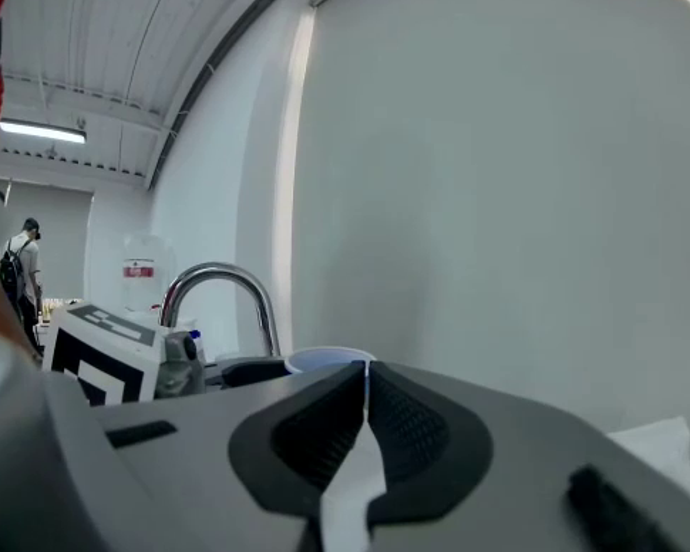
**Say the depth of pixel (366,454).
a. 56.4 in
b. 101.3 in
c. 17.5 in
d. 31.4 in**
c.

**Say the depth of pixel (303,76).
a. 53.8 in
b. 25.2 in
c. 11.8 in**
b.

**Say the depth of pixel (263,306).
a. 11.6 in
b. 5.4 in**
a.

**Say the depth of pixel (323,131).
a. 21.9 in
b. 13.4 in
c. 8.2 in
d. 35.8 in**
a.

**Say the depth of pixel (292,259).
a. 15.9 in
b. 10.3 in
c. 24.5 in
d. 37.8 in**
c.

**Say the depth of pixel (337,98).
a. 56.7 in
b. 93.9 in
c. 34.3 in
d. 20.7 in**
d.

